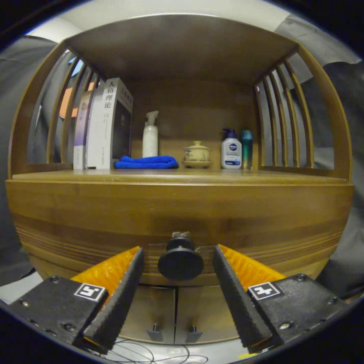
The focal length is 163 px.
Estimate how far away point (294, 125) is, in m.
0.276
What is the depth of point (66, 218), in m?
0.148
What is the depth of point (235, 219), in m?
0.149
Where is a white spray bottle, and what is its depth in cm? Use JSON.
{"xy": [150, 135], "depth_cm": 44.0}
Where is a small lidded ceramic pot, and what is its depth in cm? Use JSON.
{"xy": [196, 153], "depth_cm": 41.7}
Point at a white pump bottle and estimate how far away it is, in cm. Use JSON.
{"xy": [231, 150], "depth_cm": 45.2}
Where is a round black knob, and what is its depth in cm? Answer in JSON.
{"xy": [180, 262], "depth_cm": 10.8}
